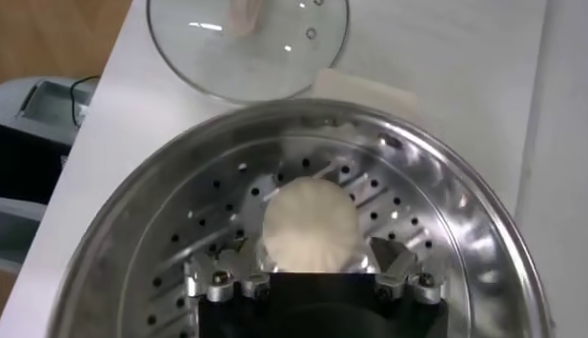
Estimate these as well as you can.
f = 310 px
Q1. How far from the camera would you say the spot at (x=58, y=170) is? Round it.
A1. 84 cm

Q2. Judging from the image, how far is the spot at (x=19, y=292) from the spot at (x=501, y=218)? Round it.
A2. 50 cm

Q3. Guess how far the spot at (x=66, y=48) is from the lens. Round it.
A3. 115 cm

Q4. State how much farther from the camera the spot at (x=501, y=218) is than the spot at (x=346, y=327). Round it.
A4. 7 cm

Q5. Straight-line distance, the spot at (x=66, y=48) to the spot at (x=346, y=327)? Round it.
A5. 143 cm

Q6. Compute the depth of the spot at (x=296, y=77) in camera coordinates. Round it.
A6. 44 cm

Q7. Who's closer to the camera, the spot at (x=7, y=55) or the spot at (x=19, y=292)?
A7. the spot at (x=19, y=292)

